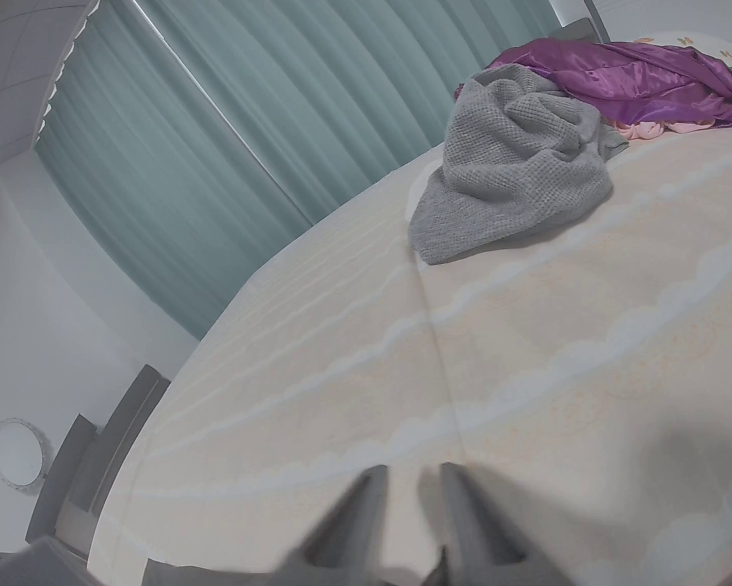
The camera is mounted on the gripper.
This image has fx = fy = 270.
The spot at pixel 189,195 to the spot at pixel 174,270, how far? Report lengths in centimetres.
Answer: ~63 cm
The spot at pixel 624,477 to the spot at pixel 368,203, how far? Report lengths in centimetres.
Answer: ~76 cm
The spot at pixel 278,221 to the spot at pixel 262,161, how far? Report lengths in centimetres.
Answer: ~36 cm
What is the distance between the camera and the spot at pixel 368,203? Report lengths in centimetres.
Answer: ~74 cm
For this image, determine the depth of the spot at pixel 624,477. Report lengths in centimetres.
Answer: ~4 cm
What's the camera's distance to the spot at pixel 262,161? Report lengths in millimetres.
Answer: ~1396 mm
